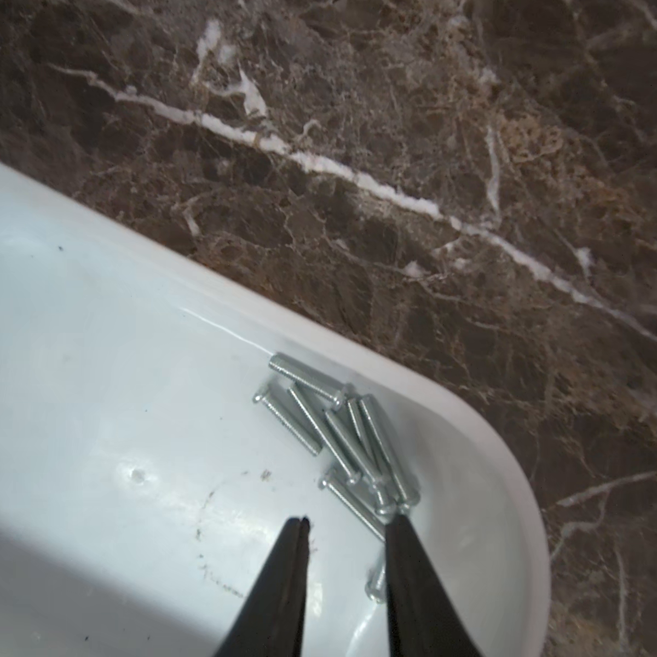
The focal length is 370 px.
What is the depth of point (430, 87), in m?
0.156
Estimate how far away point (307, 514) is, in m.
0.148
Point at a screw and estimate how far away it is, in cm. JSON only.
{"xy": [264, 398], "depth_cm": 14.9}
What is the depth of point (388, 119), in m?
0.155
